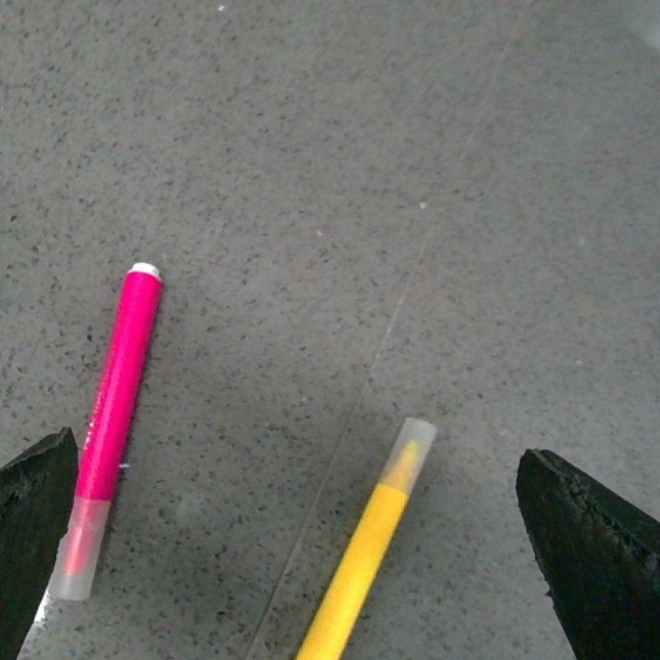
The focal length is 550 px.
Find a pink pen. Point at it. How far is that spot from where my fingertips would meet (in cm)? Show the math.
Where the fingertips would meet: pixel (297, 459), depth ≈ 10.0 cm
Pink pen: pixel (139, 296), depth ≈ 21.8 cm
Forward = object depth − fingertip depth = 21.8 − 10.0 = 11.8 cm
Right of the fingertips ≈ -5.3 cm
Down from the fingertips ≈ -3.8 cm
Total distance = √(forward² + right² + down²) = √(11.8² + (-5.3)² + (-3.8)²) = 13.5 cm
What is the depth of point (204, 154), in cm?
25.6
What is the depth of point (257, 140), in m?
0.27
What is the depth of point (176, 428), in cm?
22.1
